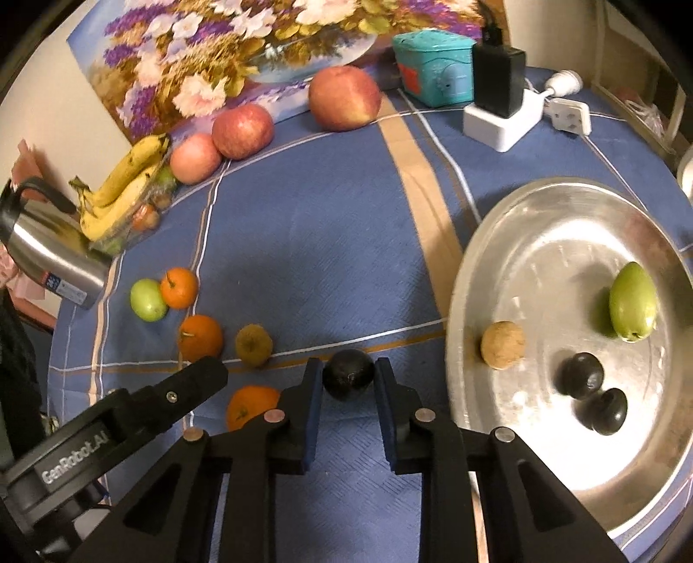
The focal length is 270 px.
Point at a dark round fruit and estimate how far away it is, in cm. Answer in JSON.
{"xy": [347, 380], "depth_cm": 11.6}
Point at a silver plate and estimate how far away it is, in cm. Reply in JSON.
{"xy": [541, 225], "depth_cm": 13.8}
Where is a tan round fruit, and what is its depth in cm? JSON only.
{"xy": [502, 345], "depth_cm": 11.2}
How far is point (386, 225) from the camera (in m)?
0.18
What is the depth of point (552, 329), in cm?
12.5
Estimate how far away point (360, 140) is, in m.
0.23
